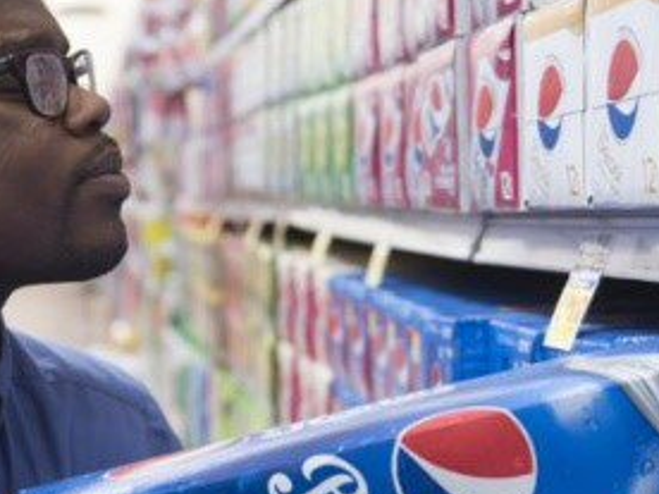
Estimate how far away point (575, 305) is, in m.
1.518
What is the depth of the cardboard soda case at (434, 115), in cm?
204.7
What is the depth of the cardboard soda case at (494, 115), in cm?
177.8
